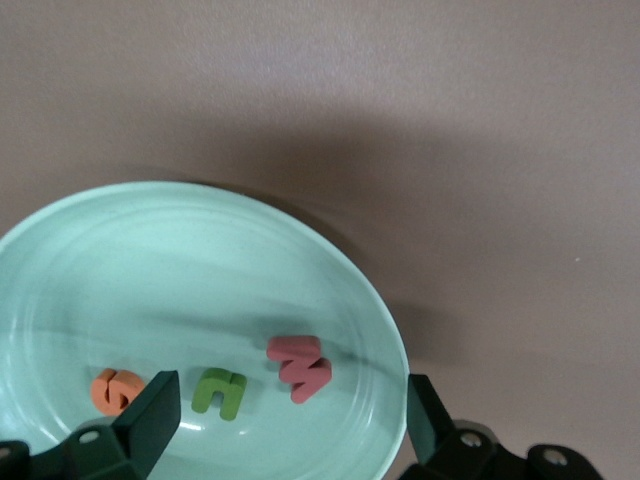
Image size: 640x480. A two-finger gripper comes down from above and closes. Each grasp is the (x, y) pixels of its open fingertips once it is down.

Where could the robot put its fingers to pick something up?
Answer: [[177, 377], [263, 404]]

